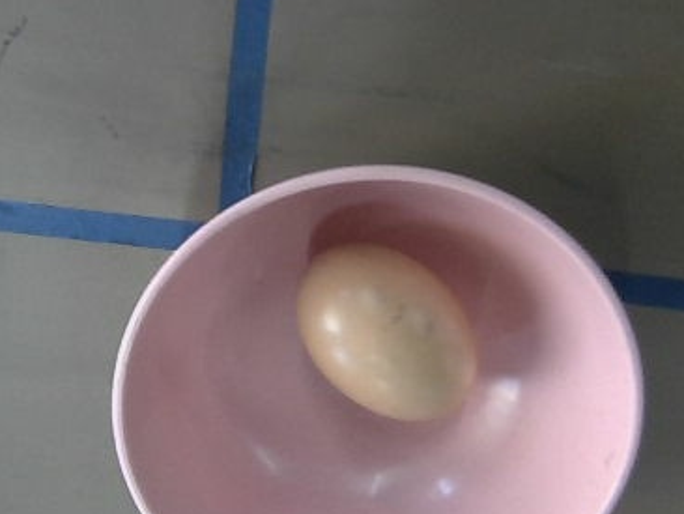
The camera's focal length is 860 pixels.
(1) At what distance from the camera does the egg appear? Measure in centimeters. Round it. Format: JSON
Solution: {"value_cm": 24}
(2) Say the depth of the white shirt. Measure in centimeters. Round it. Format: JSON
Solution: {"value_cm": null}
